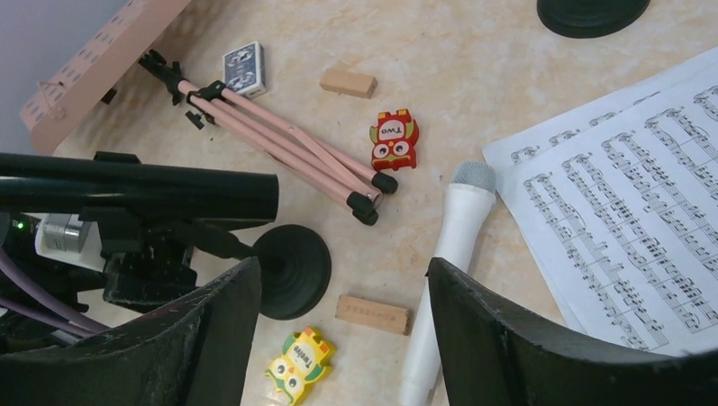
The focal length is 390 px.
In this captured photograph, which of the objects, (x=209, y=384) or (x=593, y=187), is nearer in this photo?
(x=209, y=384)

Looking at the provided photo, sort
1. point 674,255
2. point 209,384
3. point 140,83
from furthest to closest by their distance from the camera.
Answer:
point 140,83 > point 674,255 > point 209,384

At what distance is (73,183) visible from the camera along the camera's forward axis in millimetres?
232

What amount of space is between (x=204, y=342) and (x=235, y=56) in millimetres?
589

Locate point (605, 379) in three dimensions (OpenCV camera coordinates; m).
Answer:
(0.030, 0.021, 0.047)

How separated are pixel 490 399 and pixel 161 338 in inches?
2.72

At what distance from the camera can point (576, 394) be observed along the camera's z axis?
0.053 meters

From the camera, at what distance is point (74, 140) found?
27.85 inches

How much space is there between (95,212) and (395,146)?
0.969 feet

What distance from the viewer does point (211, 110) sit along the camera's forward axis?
52.5cm

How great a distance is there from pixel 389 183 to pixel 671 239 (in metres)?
0.256

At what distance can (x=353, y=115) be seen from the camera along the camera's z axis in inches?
19.62

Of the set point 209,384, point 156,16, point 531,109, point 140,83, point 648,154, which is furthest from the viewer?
point 140,83

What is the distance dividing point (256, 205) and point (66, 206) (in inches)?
4.51

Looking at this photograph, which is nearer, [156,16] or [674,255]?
[674,255]

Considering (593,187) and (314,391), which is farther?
(314,391)

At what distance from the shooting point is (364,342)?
1.286 ft

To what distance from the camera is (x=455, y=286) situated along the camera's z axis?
11.2 cm

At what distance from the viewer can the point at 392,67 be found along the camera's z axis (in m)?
0.504

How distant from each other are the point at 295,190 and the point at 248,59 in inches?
9.26

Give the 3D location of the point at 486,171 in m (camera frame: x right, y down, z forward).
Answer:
(0.119, -0.029, 0.367)

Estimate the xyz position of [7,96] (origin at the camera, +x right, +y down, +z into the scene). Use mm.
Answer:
(-634, -192, 692)

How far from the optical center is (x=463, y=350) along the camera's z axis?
0.104m
